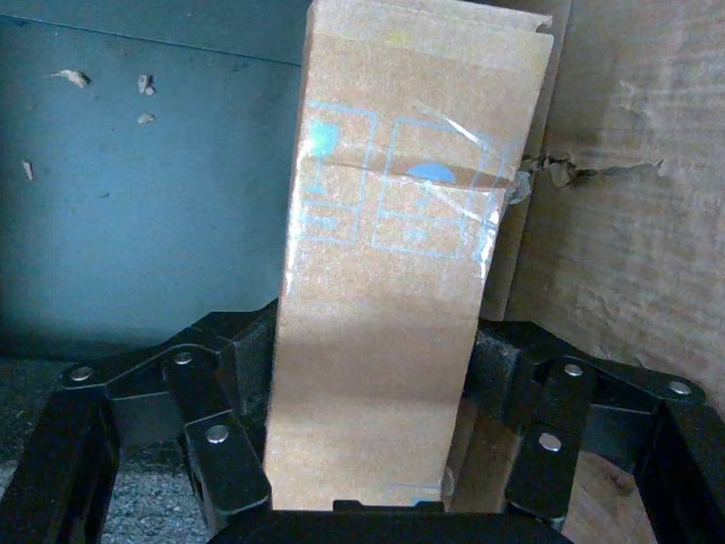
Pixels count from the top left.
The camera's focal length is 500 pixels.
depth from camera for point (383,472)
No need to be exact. Roughly 14 centimetres.
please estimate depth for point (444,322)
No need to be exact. I'd estimate 13 centimetres.
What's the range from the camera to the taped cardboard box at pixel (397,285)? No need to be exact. Maybe 13 centimetres.
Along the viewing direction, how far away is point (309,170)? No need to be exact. 12 centimetres or so.
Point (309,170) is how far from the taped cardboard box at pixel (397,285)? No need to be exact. About 4 centimetres, straight-line.
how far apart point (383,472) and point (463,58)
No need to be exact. Estimated: 11 centimetres.
